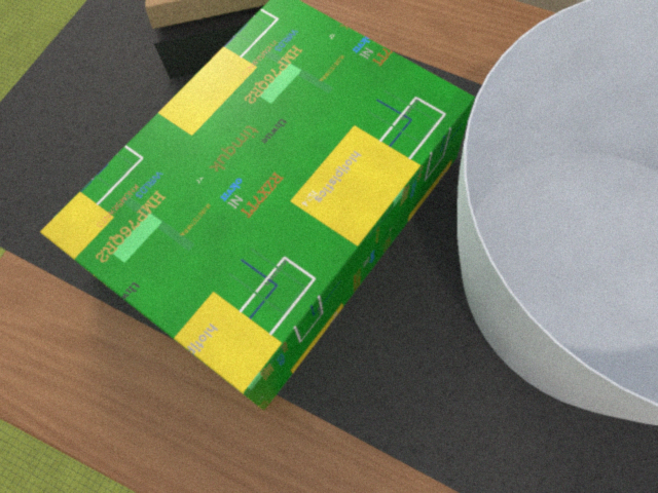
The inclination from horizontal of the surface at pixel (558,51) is 84 deg.
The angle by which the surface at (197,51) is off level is 90 deg.
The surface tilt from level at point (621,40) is 83 deg.
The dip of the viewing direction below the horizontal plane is 68 deg.
